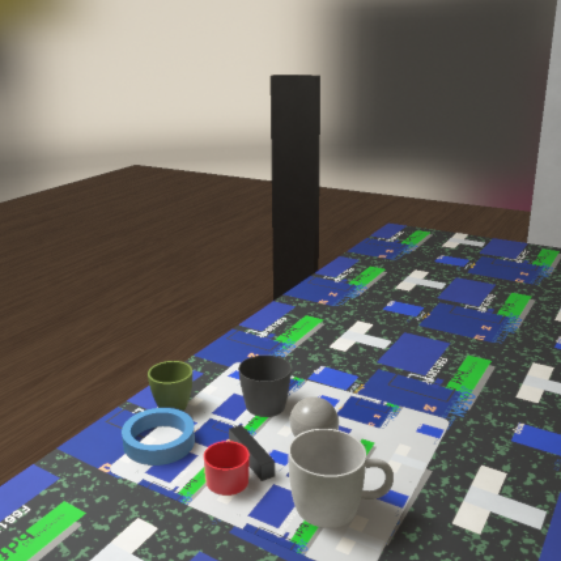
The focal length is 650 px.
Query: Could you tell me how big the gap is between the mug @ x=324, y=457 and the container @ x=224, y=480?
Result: 5.6 centimetres.
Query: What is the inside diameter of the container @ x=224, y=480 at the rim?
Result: 5.3 centimetres.
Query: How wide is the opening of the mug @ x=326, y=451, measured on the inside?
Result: 8.4 centimetres.
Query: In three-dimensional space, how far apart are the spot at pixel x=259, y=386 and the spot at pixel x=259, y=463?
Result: 13.4 centimetres.
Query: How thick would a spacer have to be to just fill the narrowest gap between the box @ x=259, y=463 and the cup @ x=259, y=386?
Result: 5.4 centimetres.
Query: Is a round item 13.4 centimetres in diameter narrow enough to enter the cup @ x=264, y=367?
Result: No.
